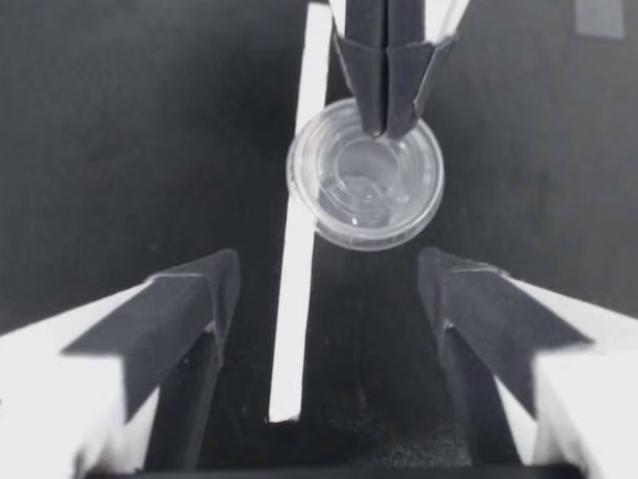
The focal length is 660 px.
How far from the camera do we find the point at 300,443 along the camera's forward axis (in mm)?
195

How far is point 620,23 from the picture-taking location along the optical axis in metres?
0.240

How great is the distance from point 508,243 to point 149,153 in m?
0.120

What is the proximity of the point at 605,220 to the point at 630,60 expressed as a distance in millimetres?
63

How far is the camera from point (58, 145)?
8.42 inches

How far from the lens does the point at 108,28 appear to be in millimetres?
226

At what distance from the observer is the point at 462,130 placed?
0.224 metres

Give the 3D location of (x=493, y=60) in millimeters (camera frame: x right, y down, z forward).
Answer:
(61, -63, 232)

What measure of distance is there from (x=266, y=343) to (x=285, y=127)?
7.1cm

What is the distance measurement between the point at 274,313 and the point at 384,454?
0.053m

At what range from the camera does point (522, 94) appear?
229 mm

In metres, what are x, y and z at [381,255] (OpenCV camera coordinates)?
(0.020, 0.005, 0.211)

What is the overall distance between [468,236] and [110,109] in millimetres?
124

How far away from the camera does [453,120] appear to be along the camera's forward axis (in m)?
0.225

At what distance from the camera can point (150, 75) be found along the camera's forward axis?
222 mm

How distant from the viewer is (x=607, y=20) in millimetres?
240

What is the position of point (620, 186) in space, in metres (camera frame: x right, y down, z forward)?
(0.103, -0.018, 0.223)

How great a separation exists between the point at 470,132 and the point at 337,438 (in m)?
0.110
